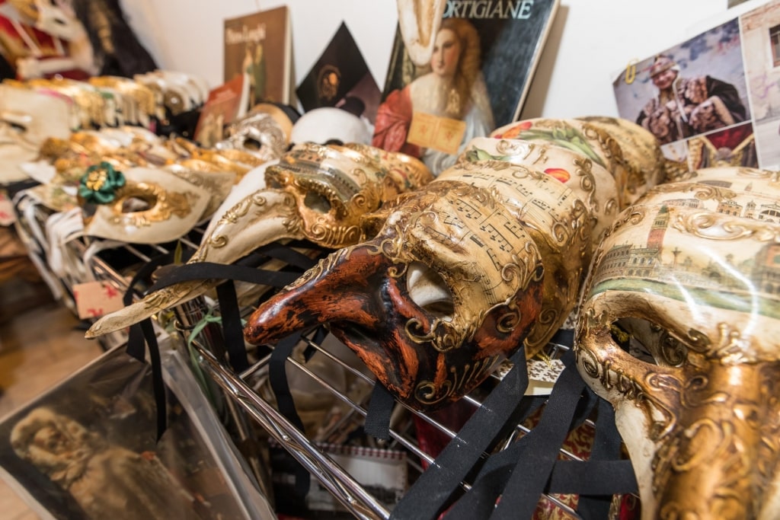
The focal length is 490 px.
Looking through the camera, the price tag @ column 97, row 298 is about sixty-three centimetres away.
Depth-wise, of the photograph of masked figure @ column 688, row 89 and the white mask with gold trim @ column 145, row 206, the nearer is the photograph of masked figure.
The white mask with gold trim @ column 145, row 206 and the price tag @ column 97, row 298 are thirteen centimetres apart.
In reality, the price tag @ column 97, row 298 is six centimetres wide.
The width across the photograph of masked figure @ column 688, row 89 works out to thirteen centimetres.
